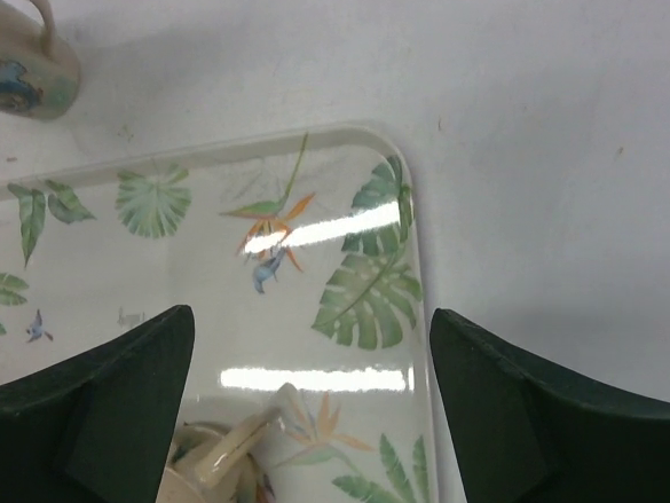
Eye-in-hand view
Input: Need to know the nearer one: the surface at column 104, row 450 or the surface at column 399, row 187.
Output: the surface at column 104, row 450
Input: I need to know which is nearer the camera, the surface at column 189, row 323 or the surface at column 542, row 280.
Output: the surface at column 189, row 323
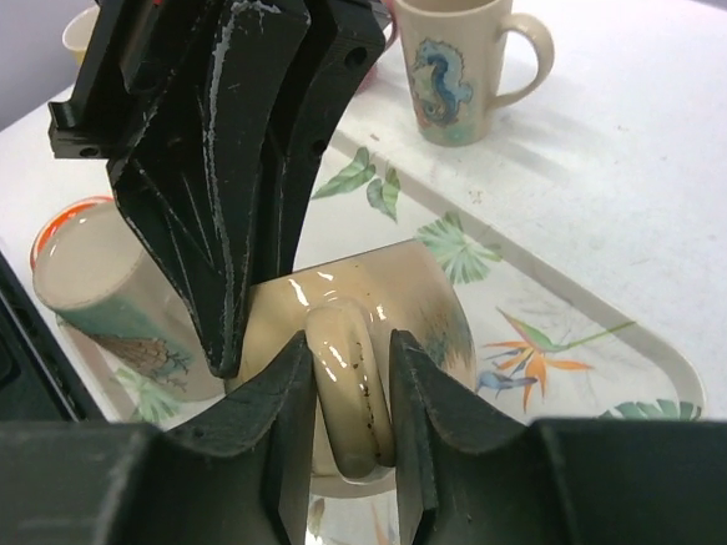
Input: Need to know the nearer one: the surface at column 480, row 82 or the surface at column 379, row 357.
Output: the surface at column 379, row 357
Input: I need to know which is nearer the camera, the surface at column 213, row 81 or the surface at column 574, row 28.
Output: the surface at column 213, row 81
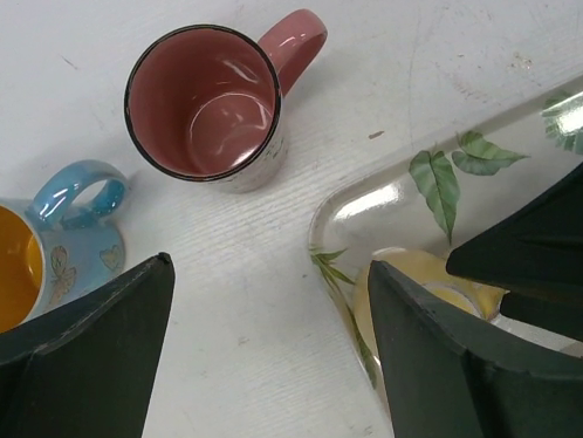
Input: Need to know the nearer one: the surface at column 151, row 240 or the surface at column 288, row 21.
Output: the surface at column 288, row 21
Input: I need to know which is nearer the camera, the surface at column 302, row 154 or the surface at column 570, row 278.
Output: the surface at column 570, row 278
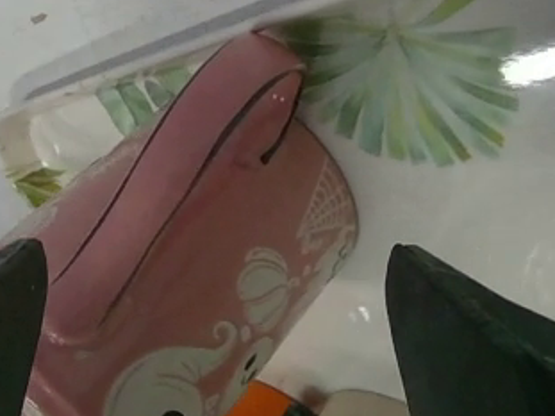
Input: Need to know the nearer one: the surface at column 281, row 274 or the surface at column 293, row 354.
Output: the surface at column 281, row 274
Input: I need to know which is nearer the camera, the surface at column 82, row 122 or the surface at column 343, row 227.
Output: the surface at column 343, row 227
